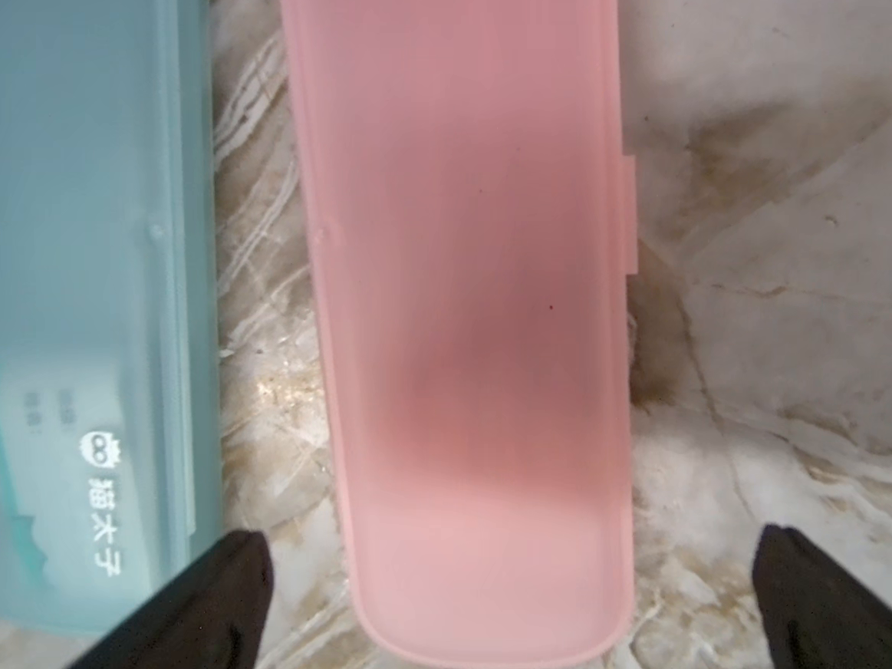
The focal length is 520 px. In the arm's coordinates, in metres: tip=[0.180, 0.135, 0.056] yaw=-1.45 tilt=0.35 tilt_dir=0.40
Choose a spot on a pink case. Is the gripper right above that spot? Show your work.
Pink case: at (466, 280)
Going straight down, the gripper lands at: (532, 473)
Error right in the image ≈ -0.015 m
Error up in the image ≈ 0.043 m
Image right, in the arm's axes = (cos(yaw), sin(yaw)) = (cos(-1.45), sin(-1.45)) = (0.121, -0.993)
Image up, in the arm's axes = (-sin(yaw), cos(yaw)) = (0.993, 0.121)
Move = error right · image right + error up · image up = -0.015 · (0.121, -0.993) + 0.043 · (0.993, 0.121) = (0.041, 0.020) m
New position = tip + move = (0.180, 0.135) + (0.041, 0.020) = (0.221, 0.155) m
Distance to move = √(0.041² + 0.020²) = 0.046 m
Lined up (within 0.02 m)? 0.046 ≥ 0.02, so no
